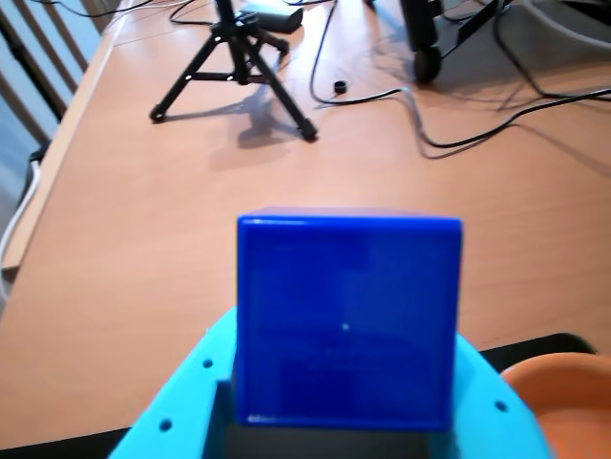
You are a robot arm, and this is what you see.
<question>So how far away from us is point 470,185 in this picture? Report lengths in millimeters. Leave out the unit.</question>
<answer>390</answer>
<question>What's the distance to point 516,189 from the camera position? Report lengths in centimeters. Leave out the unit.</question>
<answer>37.4</answer>
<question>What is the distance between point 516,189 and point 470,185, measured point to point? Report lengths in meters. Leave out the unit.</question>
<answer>0.047</answer>
